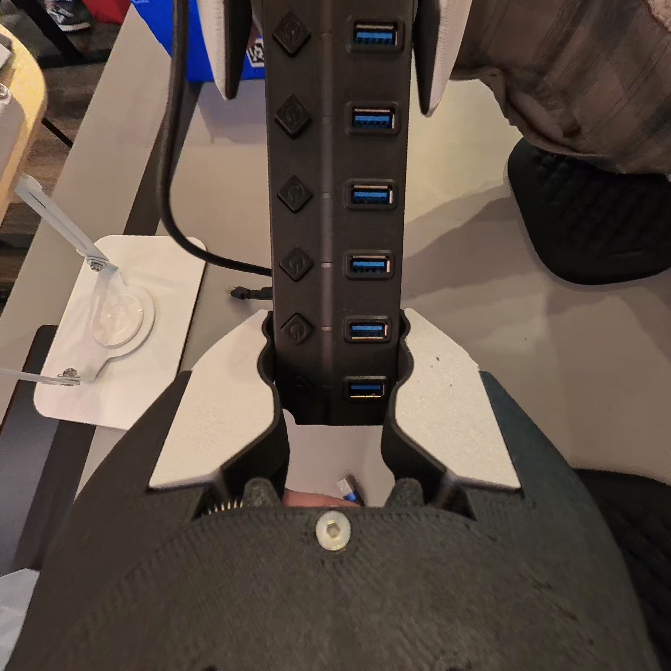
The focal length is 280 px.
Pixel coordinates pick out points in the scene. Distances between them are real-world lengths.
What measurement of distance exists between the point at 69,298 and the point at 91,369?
10.6 cm

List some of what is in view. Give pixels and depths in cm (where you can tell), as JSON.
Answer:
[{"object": "long black USB hub", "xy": [363, 229], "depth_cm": 9.4}, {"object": "clear suction cup", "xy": [120, 326]}]

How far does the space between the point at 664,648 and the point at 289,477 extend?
0.282 m

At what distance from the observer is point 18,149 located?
0.195m

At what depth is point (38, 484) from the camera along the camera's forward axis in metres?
0.292

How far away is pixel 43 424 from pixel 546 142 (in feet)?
1.896

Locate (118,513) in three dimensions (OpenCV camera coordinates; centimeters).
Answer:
(-4.2, 3.5, 5.5)

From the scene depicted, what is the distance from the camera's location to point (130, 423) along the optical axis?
11.52 inches

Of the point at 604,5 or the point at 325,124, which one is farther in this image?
the point at 604,5

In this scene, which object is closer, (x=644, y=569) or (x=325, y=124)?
(x=325, y=124)

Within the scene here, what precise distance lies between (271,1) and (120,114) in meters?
0.525

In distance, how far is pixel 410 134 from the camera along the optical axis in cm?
34.7

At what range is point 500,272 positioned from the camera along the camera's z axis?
0.941 ft

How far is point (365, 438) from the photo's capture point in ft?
0.861

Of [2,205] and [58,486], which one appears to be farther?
[58,486]

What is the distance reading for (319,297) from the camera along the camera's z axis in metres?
0.098

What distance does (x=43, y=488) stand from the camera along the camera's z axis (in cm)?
29.0

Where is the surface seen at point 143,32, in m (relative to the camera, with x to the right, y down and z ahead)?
(-0.324, -0.510, 0.474)
